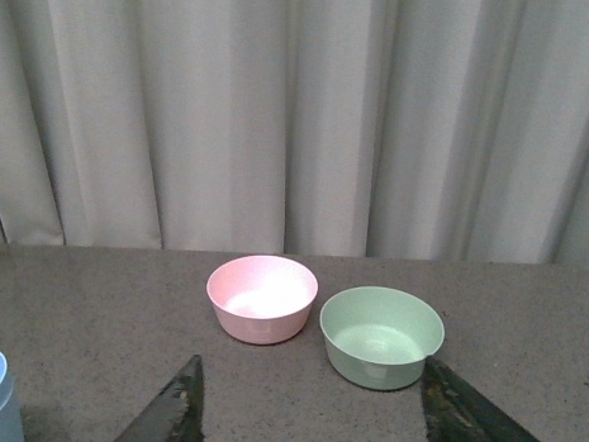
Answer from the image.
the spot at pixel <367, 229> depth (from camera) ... 71.5 cm.
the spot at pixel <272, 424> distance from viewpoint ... 42.7 cm.
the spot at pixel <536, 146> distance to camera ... 65.3 cm.
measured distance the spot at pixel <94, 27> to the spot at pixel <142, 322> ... 33.0 cm.
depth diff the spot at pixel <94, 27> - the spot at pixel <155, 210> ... -13.5 cm.
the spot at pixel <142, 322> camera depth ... 55.0 cm.
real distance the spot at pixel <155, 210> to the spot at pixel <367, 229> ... 29.7 cm.
